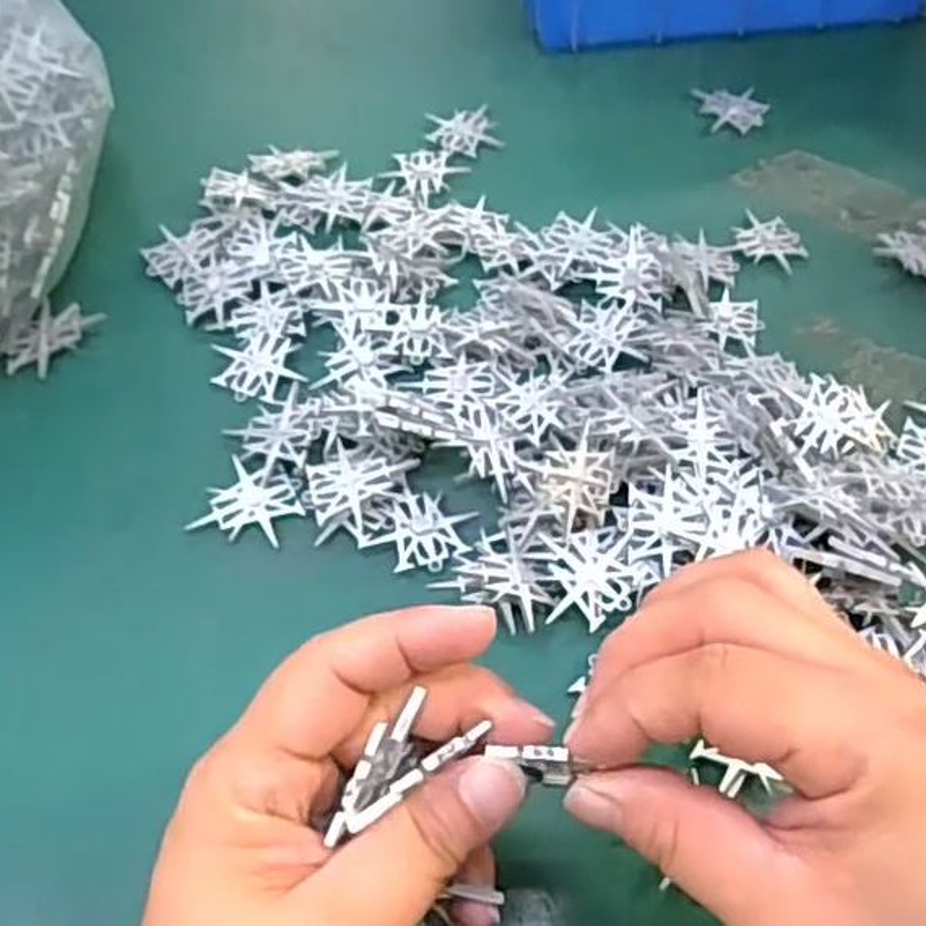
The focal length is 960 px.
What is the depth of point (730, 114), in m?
0.493
